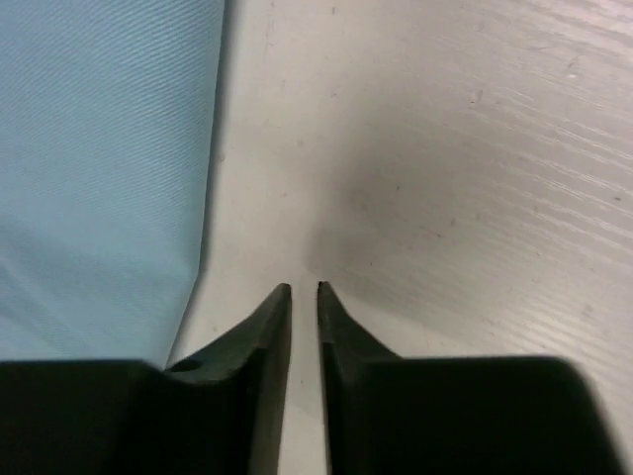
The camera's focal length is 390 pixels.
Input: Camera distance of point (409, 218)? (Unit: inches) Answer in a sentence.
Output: The range from the camera to point (409, 218) is 5.5 in.
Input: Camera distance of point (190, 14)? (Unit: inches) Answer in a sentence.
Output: The range from the camera to point (190, 14) is 5.3 in.
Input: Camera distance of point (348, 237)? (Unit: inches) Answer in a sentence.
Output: The range from the camera to point (348, 237) is 6.0 in.
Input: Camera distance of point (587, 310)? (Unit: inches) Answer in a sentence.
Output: The range from the camera to point (587, 310) is 4.9 in.
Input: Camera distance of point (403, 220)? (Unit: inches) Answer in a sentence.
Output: The range from the camera to point (403, 220) is 5.6 in.
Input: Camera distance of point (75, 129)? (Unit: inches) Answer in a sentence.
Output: The range from the camera to point (75, 129) is 6.8 in.
